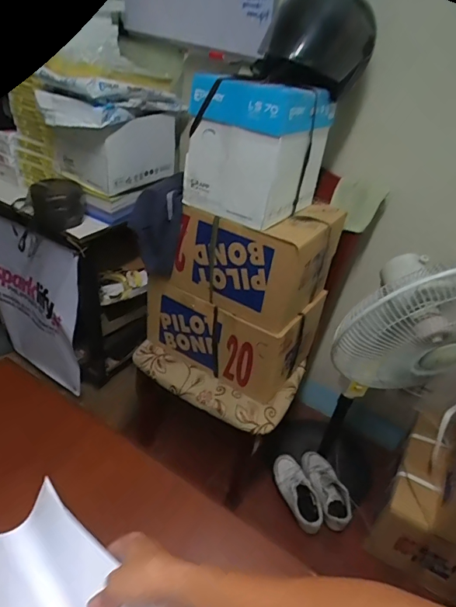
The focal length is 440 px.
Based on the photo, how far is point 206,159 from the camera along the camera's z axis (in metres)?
0.98

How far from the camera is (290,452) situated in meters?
1.51

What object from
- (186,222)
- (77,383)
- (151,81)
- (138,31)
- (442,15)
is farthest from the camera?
(77,383)

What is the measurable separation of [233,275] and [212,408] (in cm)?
38.1

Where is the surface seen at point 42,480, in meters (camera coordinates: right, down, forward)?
(-0.252, 0.240, 0.577)

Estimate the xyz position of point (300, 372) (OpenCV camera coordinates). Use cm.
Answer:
(22.2, 21.3, 134.7)

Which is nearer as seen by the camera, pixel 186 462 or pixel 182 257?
pixel 182 257

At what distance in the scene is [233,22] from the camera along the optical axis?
1.21m

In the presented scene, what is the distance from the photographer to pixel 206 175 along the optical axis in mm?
1001

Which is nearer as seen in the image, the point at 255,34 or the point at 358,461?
the point at 255,34

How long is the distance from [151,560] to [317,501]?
3.590 feet

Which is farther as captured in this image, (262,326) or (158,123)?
(158,123)

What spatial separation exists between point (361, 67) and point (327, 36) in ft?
0.42

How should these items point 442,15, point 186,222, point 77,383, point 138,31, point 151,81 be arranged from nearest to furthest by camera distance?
1. point 442,15
2. point 186,222
3. point 151,81
4. point 138,31
5. point 77,383

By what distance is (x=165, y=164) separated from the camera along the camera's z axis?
55.78 inches

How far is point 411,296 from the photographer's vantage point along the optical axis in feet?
2.73

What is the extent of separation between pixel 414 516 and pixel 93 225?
1.26 m

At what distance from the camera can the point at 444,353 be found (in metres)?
0.94

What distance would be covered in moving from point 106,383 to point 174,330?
0.65 meters

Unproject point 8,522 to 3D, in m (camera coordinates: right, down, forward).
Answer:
(-0.289, 0.289, 0.555)

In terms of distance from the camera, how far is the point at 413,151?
3.113ft

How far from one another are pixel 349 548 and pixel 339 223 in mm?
1076

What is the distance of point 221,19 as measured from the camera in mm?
1228
